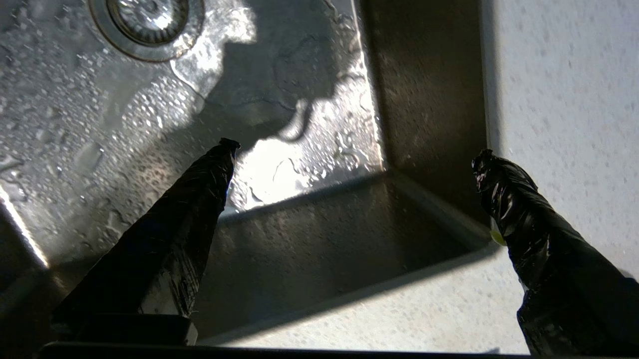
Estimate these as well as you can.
depth of the sink at x=125, y=124
[centimetres] Digits only. 37.2
depth of the spot at x=359, y=65
[centimetres] Digits only. 39.8
depth of the spot at x=542, y=127
[centimetres] Digits only. 24.0
depth of the spot at x=189, y=34
[centimetres] Digits only. 35.5
depth of the spot at x=187, y=136
[centimetres] Digits only. 39.1
depth of the spot at x=54, y=271
[centimetres] Digits only. 41.2
depth from camera for the spot at x=410, y=136
[centimetres] Digits only. 36.5
